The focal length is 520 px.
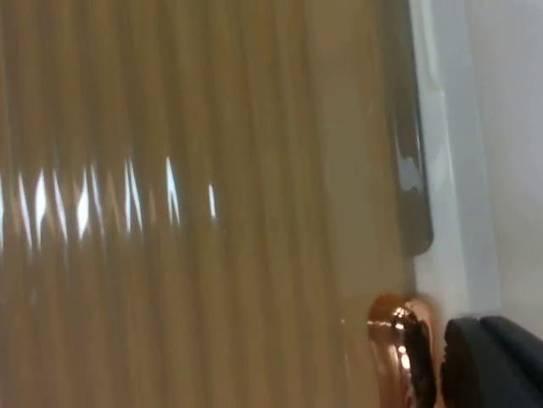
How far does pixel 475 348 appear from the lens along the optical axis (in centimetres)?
12.2
